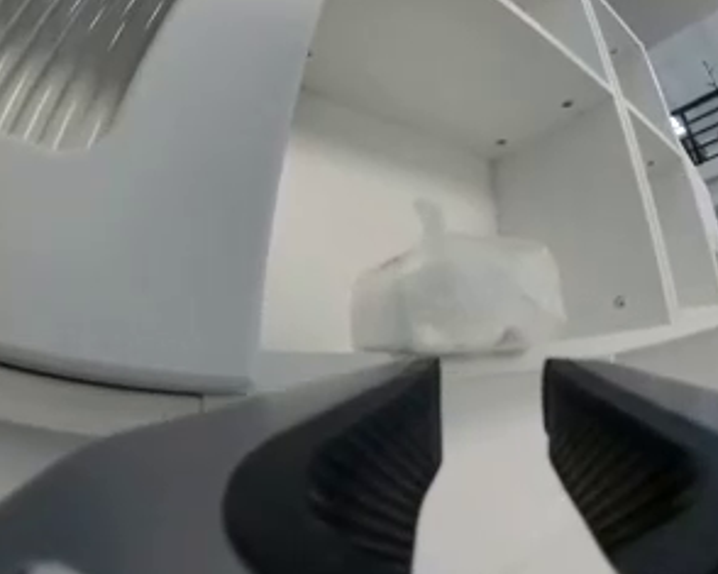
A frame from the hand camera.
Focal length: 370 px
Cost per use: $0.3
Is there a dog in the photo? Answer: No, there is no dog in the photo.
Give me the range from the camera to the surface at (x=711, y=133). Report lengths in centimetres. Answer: 259.1
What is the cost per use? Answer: The cost per use is $0.3.
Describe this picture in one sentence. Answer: A gripper with two dark, ridged fingers is in front of a white shelving unit that holds a pale plastic-wrapped package.
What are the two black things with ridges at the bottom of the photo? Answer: They are the fingers of a gripper.
